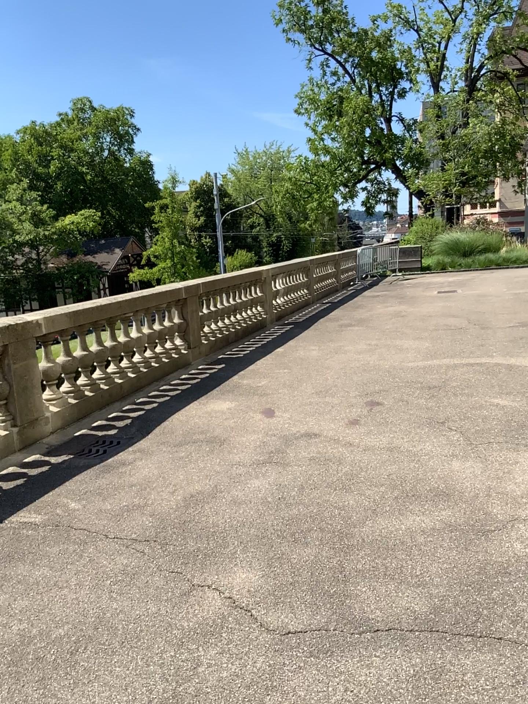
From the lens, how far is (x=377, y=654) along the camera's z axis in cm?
216

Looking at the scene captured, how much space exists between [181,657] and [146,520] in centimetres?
121

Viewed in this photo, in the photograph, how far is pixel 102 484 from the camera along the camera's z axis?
4.00 meters

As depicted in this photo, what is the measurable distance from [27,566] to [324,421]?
8.54ft

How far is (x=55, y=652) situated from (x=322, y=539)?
1328 millimetres

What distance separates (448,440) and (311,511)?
1.31 m

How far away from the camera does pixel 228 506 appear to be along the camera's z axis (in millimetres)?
3471

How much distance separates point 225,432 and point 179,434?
0.41 metres

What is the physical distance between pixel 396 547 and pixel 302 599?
1.93 feet

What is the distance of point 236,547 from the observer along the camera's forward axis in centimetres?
299

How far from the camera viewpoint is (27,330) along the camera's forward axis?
494cm

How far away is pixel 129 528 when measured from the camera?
3283 mm

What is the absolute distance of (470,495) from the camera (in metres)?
3.27

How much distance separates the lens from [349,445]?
13.9ft

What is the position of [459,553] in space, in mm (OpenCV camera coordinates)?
(923, 979, 2750)

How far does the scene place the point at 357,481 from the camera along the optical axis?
3625mm

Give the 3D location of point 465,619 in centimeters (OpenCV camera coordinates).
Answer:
(80, 108, 231)

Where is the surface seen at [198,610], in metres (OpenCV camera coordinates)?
(-0.28, 1.14, 2.50)
